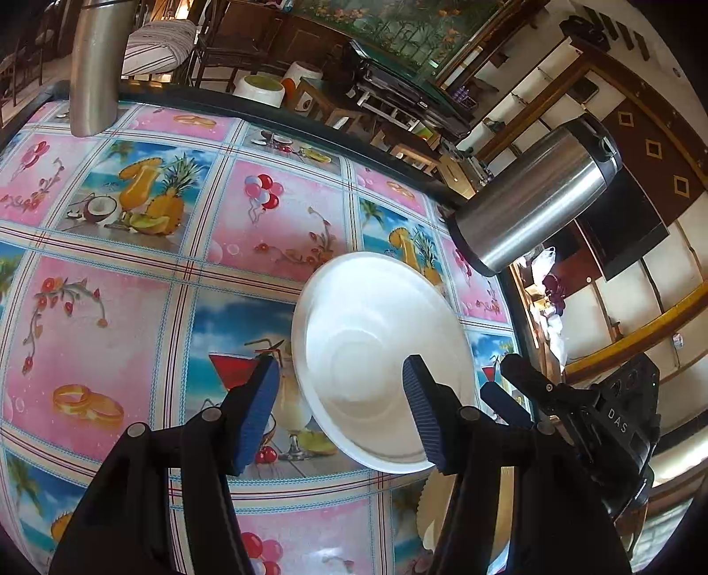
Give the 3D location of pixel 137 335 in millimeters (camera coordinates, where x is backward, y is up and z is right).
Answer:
(-135, -29, -127)

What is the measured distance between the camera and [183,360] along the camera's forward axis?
145 mm

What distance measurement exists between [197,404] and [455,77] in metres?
3.719

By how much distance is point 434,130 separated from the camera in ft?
5.201

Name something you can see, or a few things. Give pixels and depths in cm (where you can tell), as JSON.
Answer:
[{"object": "white bowl", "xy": [376, 350], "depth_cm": 22.3}, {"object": "steel thermos jug", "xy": [536, 195], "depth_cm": 28.4}, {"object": "steel tumbler", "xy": [95, 67]}, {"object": "patterned tablecloth", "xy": [133, 310], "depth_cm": 14.0}]

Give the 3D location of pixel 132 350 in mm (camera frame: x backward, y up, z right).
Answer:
(-130, -37, -128)

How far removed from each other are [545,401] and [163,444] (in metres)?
0.197

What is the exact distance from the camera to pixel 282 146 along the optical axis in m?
0.284

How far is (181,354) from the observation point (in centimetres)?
14.6

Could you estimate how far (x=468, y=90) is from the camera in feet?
7.652

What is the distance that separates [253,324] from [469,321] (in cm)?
26.0

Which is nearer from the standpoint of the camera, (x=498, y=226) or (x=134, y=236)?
(x=134, y=236)

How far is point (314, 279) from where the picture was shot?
0.515 ft

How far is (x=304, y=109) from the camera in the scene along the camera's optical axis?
138.1 centimetres

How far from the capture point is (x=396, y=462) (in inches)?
4.89

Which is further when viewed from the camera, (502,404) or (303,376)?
(502,404)

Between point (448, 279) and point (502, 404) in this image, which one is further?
point (448, 279)

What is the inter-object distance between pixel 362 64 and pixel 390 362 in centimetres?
161.9
